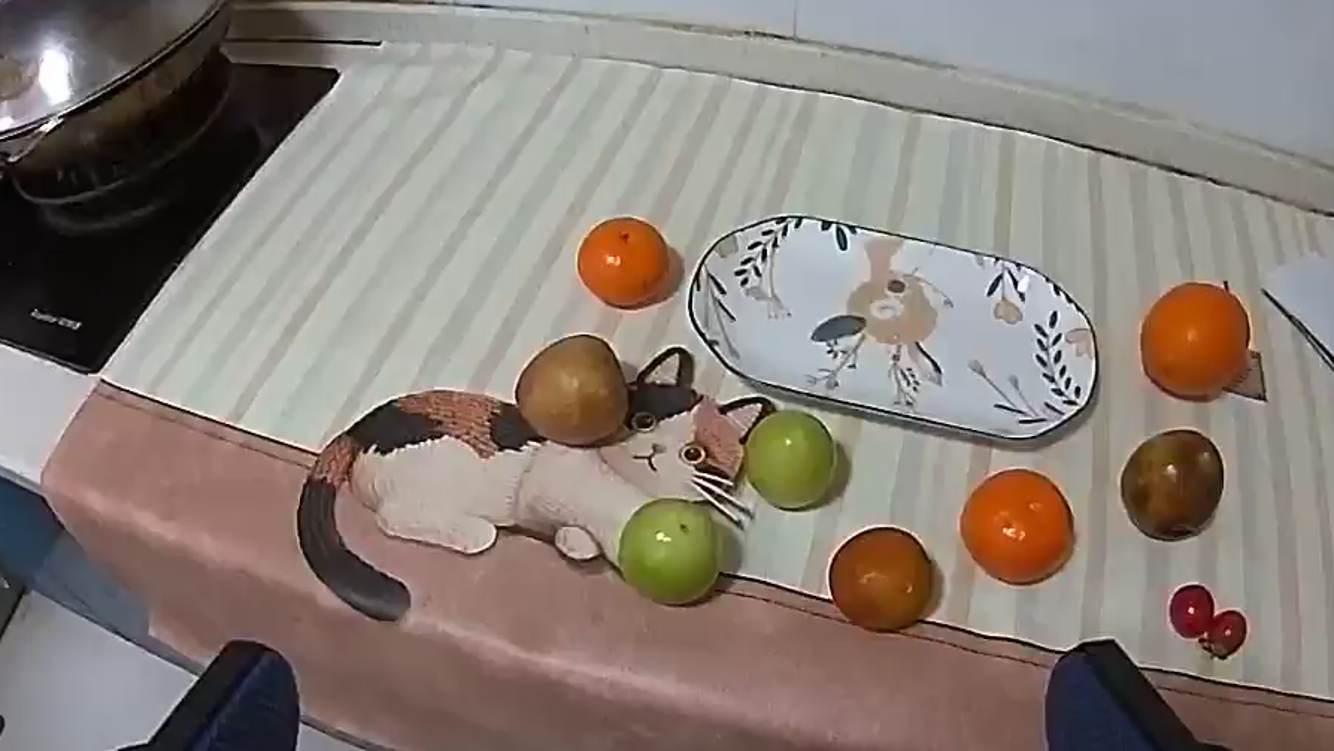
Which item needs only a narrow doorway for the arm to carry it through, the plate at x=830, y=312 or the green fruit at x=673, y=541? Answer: the green fruit
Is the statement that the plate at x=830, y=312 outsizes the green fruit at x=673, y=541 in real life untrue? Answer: no
